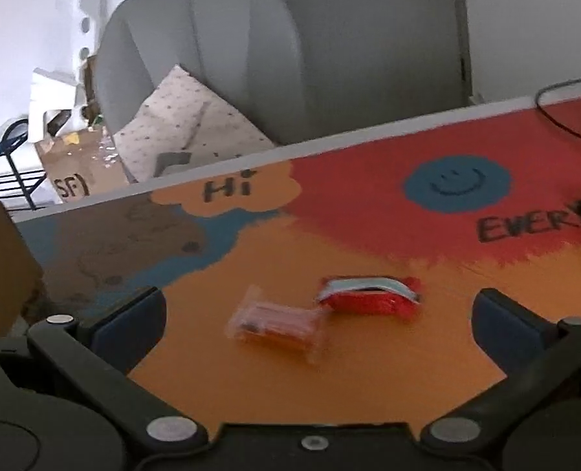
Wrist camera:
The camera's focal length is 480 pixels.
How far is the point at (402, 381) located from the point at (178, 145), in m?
Looks like 0.828 meters.
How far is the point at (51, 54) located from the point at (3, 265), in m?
Looks like 1.792 meters.
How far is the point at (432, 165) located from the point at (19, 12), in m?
Looks like 1.945 meters.
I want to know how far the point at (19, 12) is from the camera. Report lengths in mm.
Estimated at 1633 millimeters.
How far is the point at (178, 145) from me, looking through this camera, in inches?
The depth is 38.7 inches.
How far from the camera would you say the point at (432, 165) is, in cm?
I'd say 42.8 centimeters.
